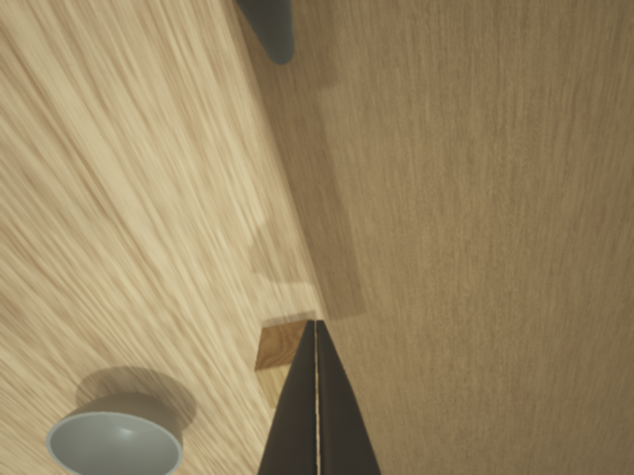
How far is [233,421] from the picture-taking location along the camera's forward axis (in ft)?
0.806

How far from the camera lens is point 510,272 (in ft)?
4.111

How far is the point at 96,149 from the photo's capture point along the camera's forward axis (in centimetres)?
14.4

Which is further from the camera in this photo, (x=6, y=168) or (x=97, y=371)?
(x=97, y=371)

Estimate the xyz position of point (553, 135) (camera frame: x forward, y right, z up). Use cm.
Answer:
(99.9, 86.6, 37.6)

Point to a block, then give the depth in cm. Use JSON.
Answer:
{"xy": [277, 357], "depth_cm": 17.3}

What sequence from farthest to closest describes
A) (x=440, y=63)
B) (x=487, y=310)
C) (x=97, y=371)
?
(x=487, y=310)
(x=440, y=63)
(x=97, y=371)

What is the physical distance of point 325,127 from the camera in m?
0.943

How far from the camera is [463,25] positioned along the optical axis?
0.841 metres

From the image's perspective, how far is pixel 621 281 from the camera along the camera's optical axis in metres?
1.314

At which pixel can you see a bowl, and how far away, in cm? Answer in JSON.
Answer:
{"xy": [118, 437], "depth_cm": 23.3}

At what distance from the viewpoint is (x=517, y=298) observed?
132.1 cm

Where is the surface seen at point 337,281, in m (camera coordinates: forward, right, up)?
(1.219, 0.091, -0.197)

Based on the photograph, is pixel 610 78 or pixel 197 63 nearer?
pixel 197 63

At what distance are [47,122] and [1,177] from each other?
0.044m

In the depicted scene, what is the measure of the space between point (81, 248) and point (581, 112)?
4.681ft

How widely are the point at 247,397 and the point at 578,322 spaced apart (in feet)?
6.120

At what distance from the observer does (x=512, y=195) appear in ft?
3.579

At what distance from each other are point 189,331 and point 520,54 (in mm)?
1214
